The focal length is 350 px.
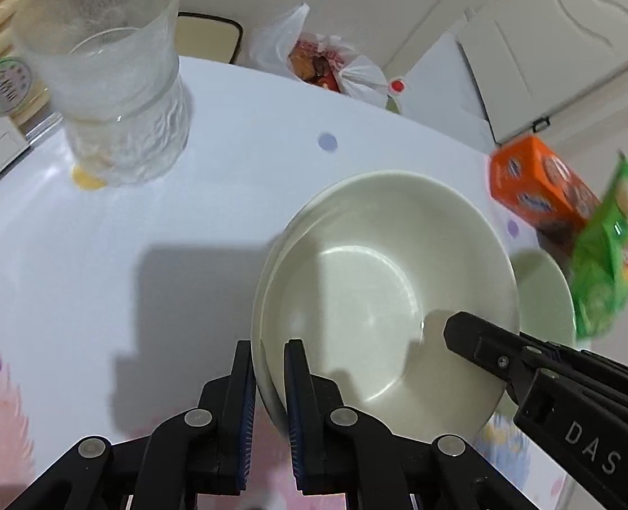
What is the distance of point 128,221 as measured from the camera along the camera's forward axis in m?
0.17

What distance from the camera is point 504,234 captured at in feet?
0.87

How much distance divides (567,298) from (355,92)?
22.48 inches

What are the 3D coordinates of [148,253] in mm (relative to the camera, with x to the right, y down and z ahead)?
(-91, -1, 176)

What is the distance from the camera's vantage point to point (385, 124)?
0.25 meters

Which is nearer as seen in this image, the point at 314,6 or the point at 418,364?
the point at 418,364

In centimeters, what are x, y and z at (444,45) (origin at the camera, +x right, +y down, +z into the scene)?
(68.6, -104.3, 143.0)

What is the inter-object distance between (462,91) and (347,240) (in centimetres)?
157.9

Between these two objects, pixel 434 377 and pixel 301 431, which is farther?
pixel 434 377

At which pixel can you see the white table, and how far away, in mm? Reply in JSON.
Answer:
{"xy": [214, 181], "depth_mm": 196}

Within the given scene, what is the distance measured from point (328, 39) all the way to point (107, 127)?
0.80m

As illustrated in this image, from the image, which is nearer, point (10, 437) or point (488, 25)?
point (10, 437)

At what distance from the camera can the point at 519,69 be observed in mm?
1134

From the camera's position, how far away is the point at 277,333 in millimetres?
140

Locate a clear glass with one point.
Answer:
[112, 69]

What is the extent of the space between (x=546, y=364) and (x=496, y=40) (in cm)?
172.1

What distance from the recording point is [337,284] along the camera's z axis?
0.500 feet

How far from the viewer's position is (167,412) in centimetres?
16.3

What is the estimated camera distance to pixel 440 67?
1355 mm
